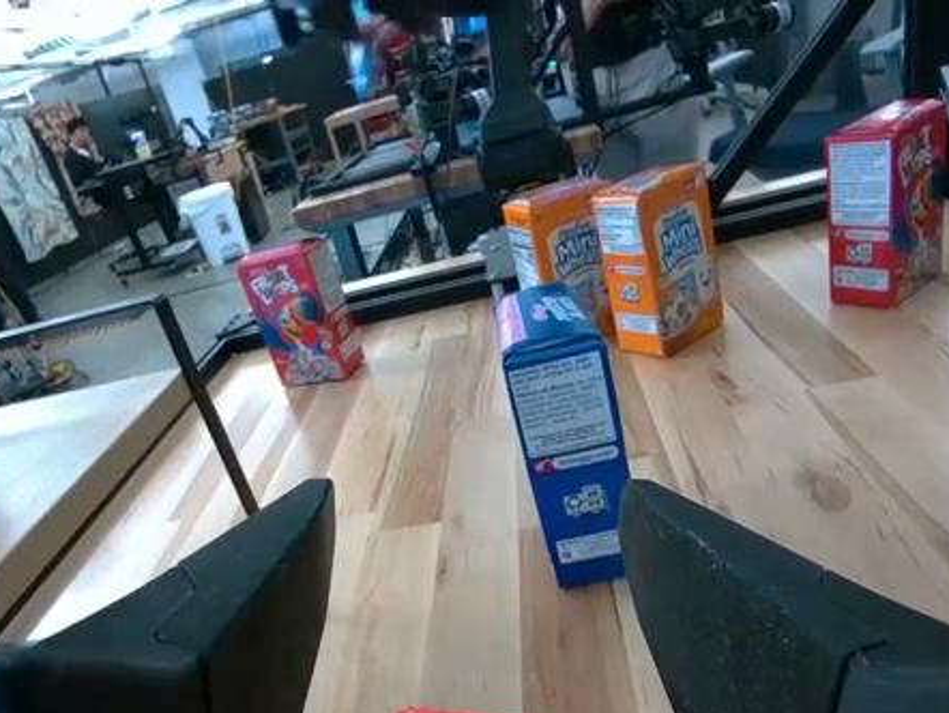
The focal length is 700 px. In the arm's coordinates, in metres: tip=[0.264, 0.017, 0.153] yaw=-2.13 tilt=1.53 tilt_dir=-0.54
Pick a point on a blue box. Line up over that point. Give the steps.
Blue box: at (559, 383)
Spot straight below the gripper: (546, 709)
Offset right in the image ≈ 0.029 m
Offset up in the image ≈ 0.166 m
Image right, in the arm's axes = (cos(yaw), sin(yaw)) = (cos(-2.13), sin(-2.13)) = (-0.531, -0.848)
Image up, in the arm's axes = (-sin(yaw), cos(yaw)) = (0.848, -0.531)
Move = offset right × image right + offset up × image up = 0.029 × (-0.531, -0.848) + 0.166 × (0.848, -0.531) = (0.125, -0.113) m
New position = tip + move = (0.264, 0.017) + (0.125, -0.113) = (0.389, -0.096) m
Length of the move = √(0.125² + (-0.113)²) = 0.169 m
Already lined up (within 0.02 m)? 0.169 ≥ 0.02, so no
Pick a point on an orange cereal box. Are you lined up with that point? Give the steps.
Orange cereal box: at (655, 224)
Spot straight below the gripper: (546, 709)
Offset right in the image ≈ 0.136 m
Offset up in the image ≈ 0.386 m
Image right, in the arm's axes = (cos(yaw), sin(yaw)) = (cos(-2.13), sin(-2.13)) = (-0.531, -0.848)
Image up, in the arm's axes = (-sin(yaw), cos(yaw)) = (0.848, -0.531)
Move = offset right × image right + offset up × image up = 0.136 × (-0.531, -0.848) + 0.386 × (0.848, -0.531) = (0.255, -0.320) m
New position = tip + move = (0.264, 0.017) + (0.255, -0.320) = (0.519, -0.303) m
Length of the move = √(0.255² + (-0.320)²) = 0.409 m
Lined up (within 0.02 m)? 0.409 ≥ 0.02, so no
